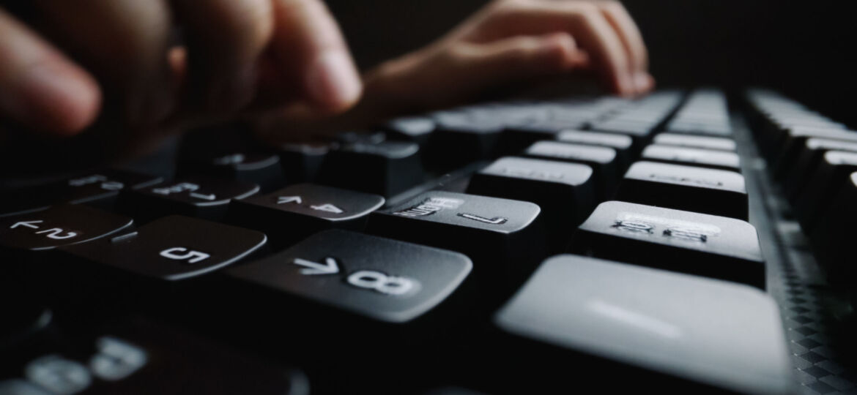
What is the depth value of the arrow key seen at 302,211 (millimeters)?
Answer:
Approximately 56 millimeters
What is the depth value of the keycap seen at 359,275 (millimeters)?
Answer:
Approximately 44 millimeters
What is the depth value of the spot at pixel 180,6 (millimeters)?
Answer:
Approximately 82 millimeters
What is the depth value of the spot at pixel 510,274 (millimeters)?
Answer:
Approximately 50 millimeters
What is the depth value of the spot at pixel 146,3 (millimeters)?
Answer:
Approximately 75 millimeters
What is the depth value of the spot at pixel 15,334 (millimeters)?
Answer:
Approximately 37 millimeters
